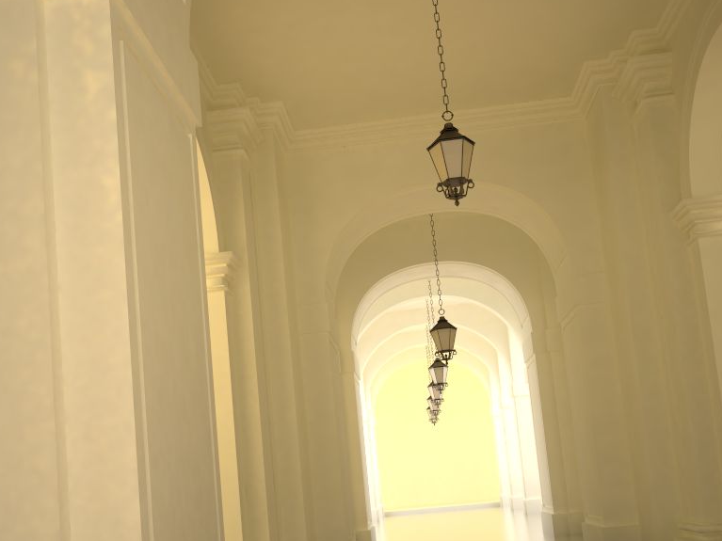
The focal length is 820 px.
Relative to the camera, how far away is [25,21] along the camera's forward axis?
3.74 metres

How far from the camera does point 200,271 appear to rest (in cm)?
488

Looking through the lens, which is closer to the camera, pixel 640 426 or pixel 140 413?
pixel 140 413

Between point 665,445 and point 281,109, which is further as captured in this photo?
point 281,109

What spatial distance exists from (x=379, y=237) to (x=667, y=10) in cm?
780

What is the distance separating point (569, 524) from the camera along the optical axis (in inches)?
602

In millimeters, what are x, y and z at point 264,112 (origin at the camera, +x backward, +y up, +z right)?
(-11742, 2138, -1323)

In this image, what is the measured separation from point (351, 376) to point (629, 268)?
22.7ft

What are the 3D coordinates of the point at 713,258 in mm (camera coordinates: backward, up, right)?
(-9781, 125, 4107)

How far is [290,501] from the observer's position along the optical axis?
10.5 metres

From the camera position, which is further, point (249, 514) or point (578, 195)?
point (578, 195)

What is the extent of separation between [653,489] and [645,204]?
3666 millimetres

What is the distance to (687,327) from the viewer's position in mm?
9946

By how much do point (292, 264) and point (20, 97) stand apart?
28.2 feet

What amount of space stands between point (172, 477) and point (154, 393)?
0.42m

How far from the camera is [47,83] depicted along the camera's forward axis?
3771mm

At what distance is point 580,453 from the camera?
12.4 metres

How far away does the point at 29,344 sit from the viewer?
11.1 ft

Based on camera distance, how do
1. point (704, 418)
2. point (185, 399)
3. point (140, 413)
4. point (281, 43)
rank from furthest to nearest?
point (281, 43) > point (704, 418) > point (185, 399) > point (140, 413)

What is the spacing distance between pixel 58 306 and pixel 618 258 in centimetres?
901

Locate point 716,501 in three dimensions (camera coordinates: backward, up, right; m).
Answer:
(-9.41, -2.69, 4.16)

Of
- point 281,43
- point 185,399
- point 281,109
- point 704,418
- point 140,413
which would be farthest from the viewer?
point 281,109

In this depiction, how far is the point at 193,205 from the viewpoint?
490cm
